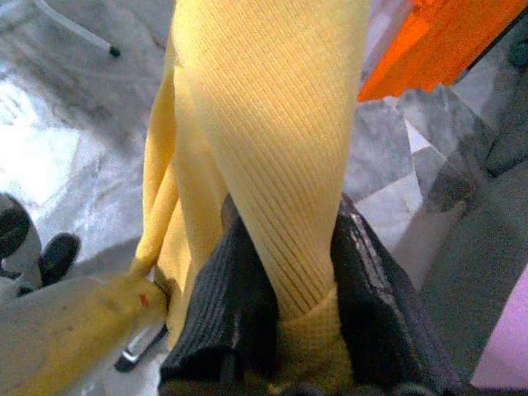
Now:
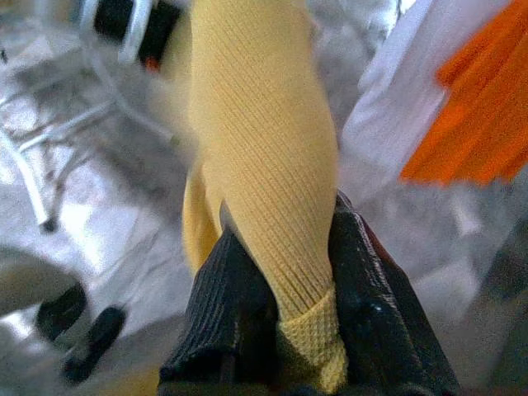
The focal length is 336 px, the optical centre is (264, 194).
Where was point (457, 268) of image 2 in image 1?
[404, 185]
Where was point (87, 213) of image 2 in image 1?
[17, 135]
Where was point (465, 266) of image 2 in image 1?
[411, 182]
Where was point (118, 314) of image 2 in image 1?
[71, 240]
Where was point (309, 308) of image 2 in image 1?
moved
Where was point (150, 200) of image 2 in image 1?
[92, 121]
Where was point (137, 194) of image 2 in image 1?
[75, 115]
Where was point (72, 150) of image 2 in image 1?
out of view
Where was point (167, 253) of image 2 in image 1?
[118, 178]
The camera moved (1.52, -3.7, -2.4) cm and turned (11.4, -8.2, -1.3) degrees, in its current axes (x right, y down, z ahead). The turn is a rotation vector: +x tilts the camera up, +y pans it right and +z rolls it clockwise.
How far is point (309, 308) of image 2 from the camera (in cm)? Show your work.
Same point in image 1: it moved, so can't triangulate
Depth by eye ≈ 5.9 cm
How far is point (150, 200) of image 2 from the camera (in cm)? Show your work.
Same point in image 1: (92, 121)
Lens distortion: small
Corrected for the turn = (92, 121) rotated by (-11.4, 8.2, 1.3) degrees = (153, 188)
Disparity in y = 188 − 200 = -12 px
Pixels from centre = 188 − 194 = -6 px
Depth = (focal length × move down − pixels from centre × move ahead) ÷ disparity = (336 × (-3.7) − (-6) × (-2.4)) ÷ (-12) = (-1243.2 − 14.4) ÷ (-12) = -1257.6 ÷ (-12) = 104.8 cm
